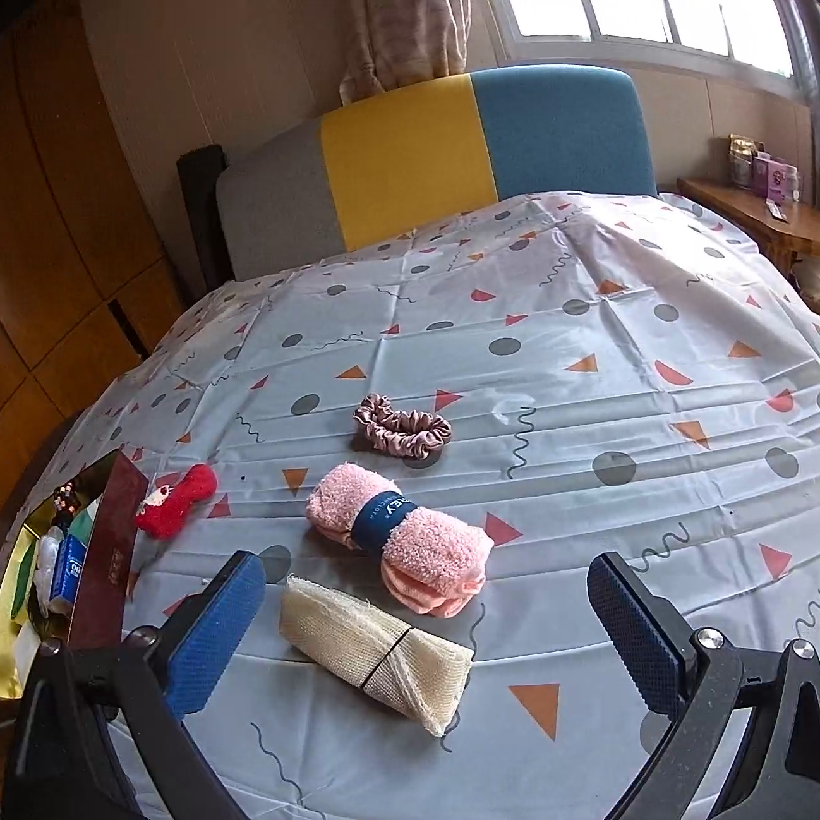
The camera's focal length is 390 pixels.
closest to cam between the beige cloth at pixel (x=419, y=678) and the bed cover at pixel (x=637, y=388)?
Between the beige cloth at pixel (x=419, y=678) and the bed cover at pixel (x=637, y=388), the lens is nearest to the beige cloth.

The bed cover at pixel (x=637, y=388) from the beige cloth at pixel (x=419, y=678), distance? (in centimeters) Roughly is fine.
The segment joining the bed cover at pixel (x=637, y=388) and the beige cloth at pixel (x=419, y=678) has a length of 26 centimeters.

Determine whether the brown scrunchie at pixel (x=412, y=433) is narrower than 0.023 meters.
Nope.

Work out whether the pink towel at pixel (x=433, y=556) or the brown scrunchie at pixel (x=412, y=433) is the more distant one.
Of the pink towel at pixel (x=433, y=556) and the brown scrunchie at pixel (x=412, y=433), the more remote from the camera is the brown scrunchie.

